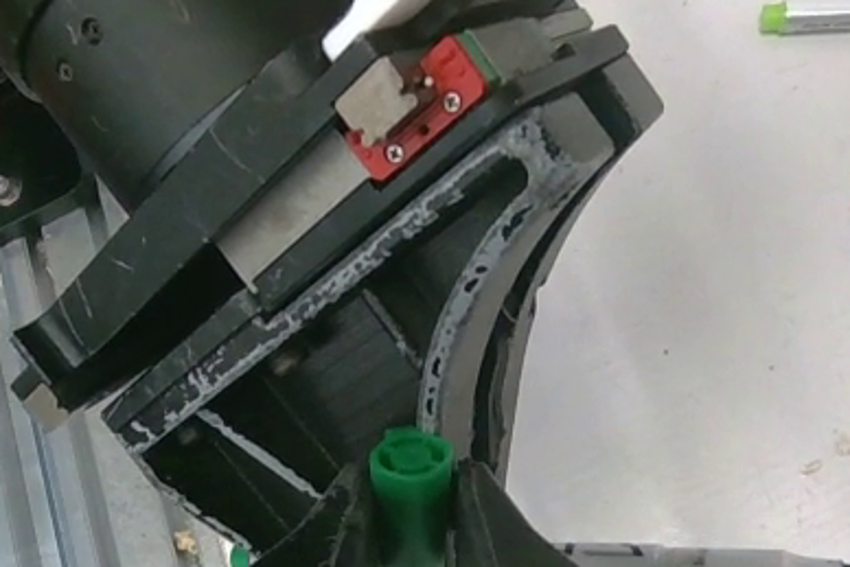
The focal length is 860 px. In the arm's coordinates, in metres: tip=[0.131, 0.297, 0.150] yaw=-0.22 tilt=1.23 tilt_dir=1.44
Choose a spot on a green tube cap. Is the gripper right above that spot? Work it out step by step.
Green tube cap: at (410, 463)
Spot straight below the gripper: (417, 480)
Gap right in the picture ≈ 0.003 m
Gap up in the picture ≈ 0.000 m
Picture right, in the arm's axes = (cos(yaw), sin(yaw)) = (cos(-0.22), sin(-0.22)) = (0.976, -0.218)
Picture up, in the arm's axes = (-sin(yaw), cos(yaw)) = (0.218, 0.976)
Move = gap right · picture right + gap up · picture up = 0.003 · (0.976, -0.218) + 0.000 · (0.218, 0.976) = (0.003, -0.001) m
Goal = tip + move = (0.131, 0.297) + (0.003, -0.001) = (0.134, 0.296) m
Length of the move = √(0.003² + (-0.001)²) = 0.003 m
Lined up (within 0.02 m)? 0.003 < 0.02, so yes
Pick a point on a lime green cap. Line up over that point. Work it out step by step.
Lime green cap: at (776, 14)
Spot straight below the gripper: (417, 480)
Gap right in the picture ≈ 0.100 m
Gap up in the picture ≈ 0.194 m
Picture right, in the arm's axes = (cos(yaw), sin(yaw)) = (cos(-0.22), sin(-0.22)) = (0.976, -0.218)
Picture up, in the arm's axes = (-sin(yaw), cos(yaw)) = (0.218, 0.976)
Move = gap right · picture right + gap up · picture up = 0.100 · (0.976, -0.218) + 0.194 · (0.218, 0.976) = (0.140, 0.168) m
Goal = tip + move = (0.131, 0.297) + (0.140, 0.168) = (0.271, 0.465) m
Length of the move = √(0.140² + 0.168²) = 0.219 m
Lined up before moving (within 0.02 m)? 0.219 ≥ 0.02, so no
